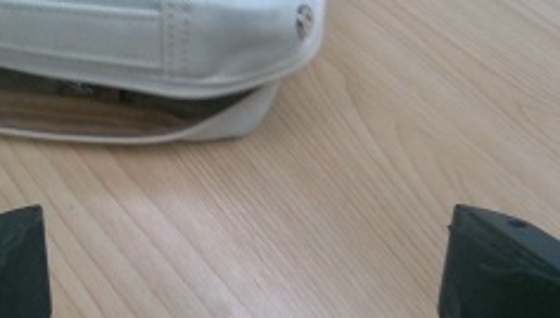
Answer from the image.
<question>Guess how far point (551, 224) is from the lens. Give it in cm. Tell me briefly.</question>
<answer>In camera coordinates, point (551, 224) has a depth of 20.7 centimeters.</answer>
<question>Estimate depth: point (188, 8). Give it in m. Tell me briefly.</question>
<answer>The camera sees point (188, 8) at a depth of 0.166 meters.</answer>
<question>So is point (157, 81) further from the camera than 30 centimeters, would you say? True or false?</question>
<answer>false</answer>
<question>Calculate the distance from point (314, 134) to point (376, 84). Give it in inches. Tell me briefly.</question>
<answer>In the real scene, point (314, 134) and point (376, 84) are separated by 1.6 inches, point to point.</answer>
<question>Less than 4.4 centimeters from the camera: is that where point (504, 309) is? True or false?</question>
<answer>false</answer>
